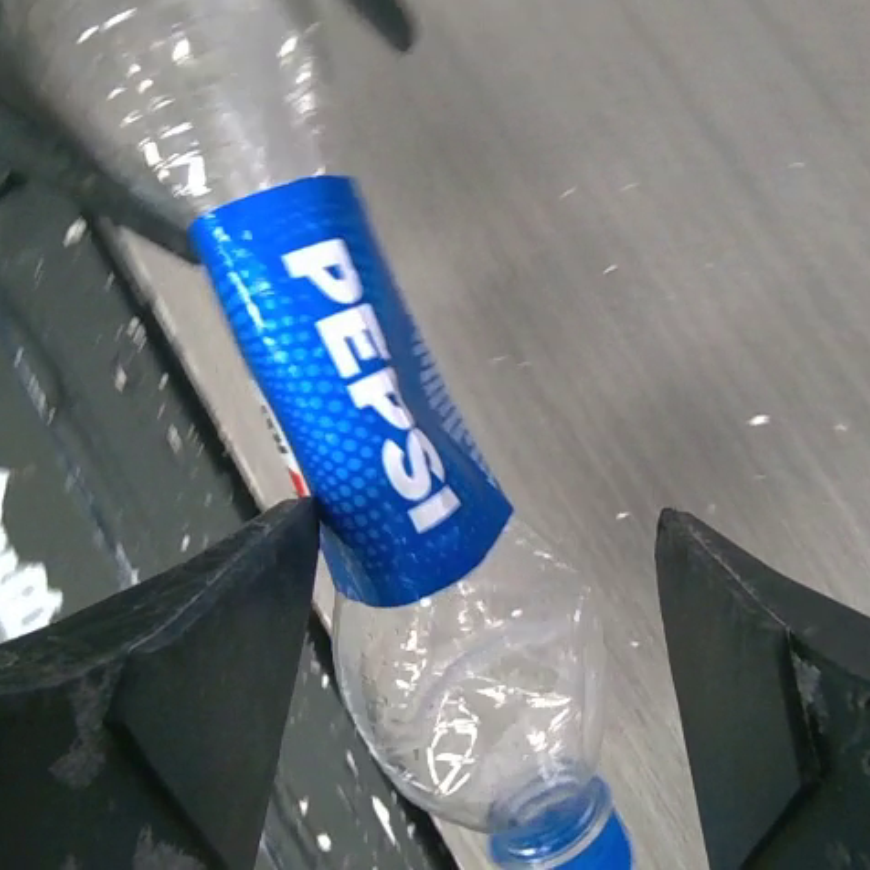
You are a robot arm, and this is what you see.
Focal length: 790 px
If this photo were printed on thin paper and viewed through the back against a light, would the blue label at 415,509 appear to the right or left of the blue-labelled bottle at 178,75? left
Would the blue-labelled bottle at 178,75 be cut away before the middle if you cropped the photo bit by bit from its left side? yes
